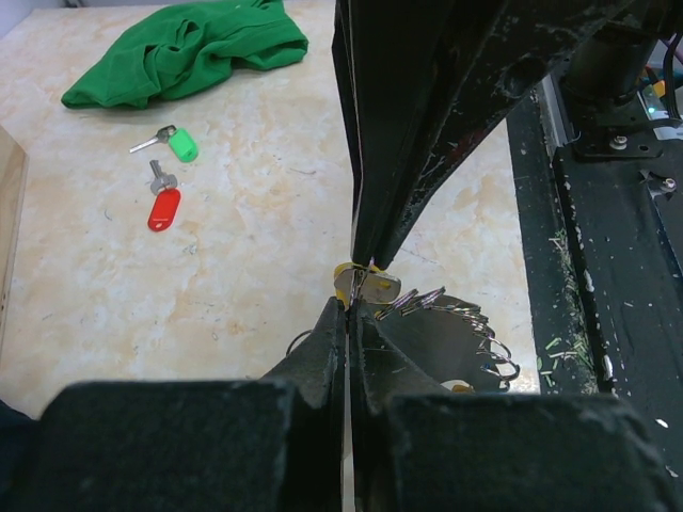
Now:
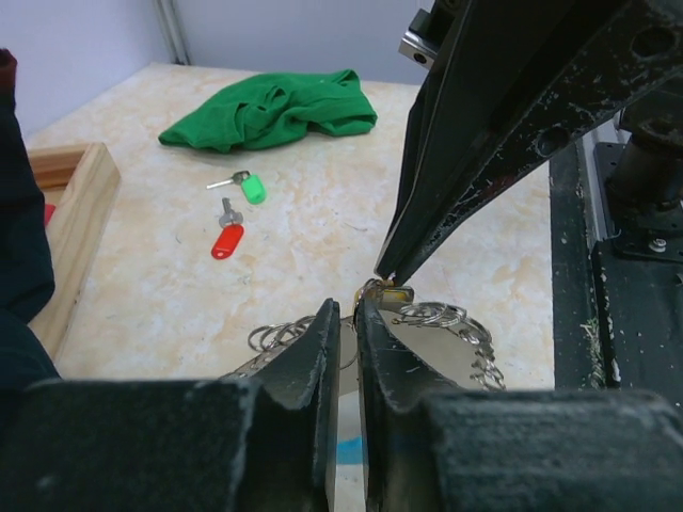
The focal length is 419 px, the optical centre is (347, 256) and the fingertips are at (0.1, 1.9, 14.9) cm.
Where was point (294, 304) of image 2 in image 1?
[249, 267]
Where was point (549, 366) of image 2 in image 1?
[522, 288]
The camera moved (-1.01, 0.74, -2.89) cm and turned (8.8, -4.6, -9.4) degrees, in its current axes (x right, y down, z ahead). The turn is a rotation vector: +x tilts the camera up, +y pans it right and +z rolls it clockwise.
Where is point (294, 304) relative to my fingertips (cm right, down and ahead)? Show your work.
Match in image 1: (249, 267)
Lens distortion: small
With the camera's turn undone = (249, 267) rotated by (-8.8, 4.6, 9.4) degrees = (277, 318)
Disparity in x = 277 - 294 = -17 px
Pixels from centre = 277 - 347 = -70 px
Depth = (focal length * move right - pixels from centre * move ahead) / disparity = (419 * (-1.01) - (-70) * (-2.89)) / (-17) = (-423.19 - 202.3) / (-17) = -625.49 / (-17) = 36.8 cm
Right of the camera = (x - centre x) * depth / focal length = (294 - 347) * 36.8 / 419 = -4.7 cm
Down from the camera = (y - centre y) * depth / focal length = (304 - 256) * 36.8 / 419 = 4.2 cm
From the fingertips = (right, down, depth) - fingertips = (-4.7, 4.2, 36.8) - (0.1, 1.9, 14.9) = (-4.8, 2.3, 21.9) cm
Between the fingers? no
